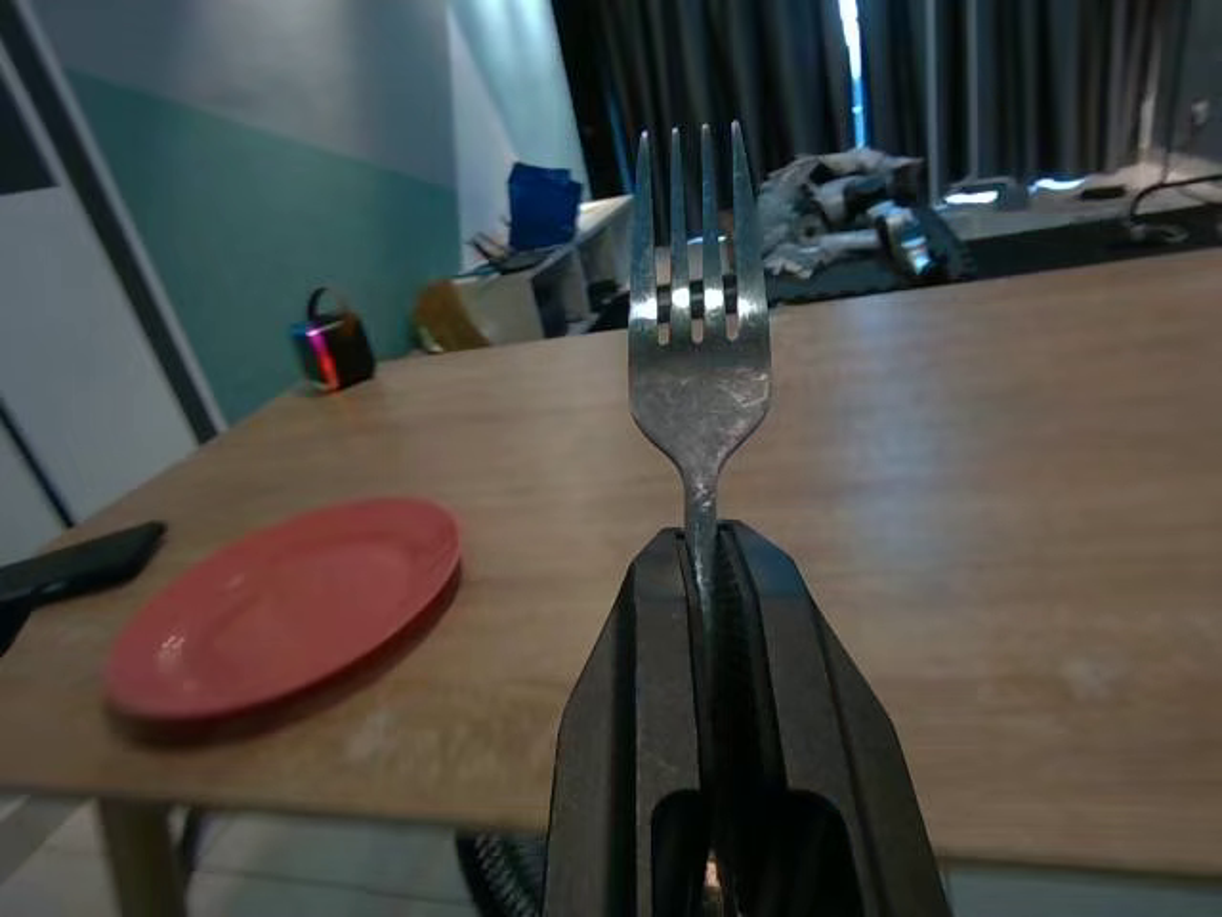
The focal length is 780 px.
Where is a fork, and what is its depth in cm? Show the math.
Position in the image: (697, 363)
Endpoints: (631, 374), (770, 374)
Size in the image = 770 - 631 = 139 px
Physical size ≈ 2.2 cm
Distance from the camera = focal length * physical size / size in the image = 780 * 2.2 / 139 = 12.3 cm
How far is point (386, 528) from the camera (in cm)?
53.3
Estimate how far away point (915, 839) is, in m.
0.064
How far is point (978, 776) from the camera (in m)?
0.271
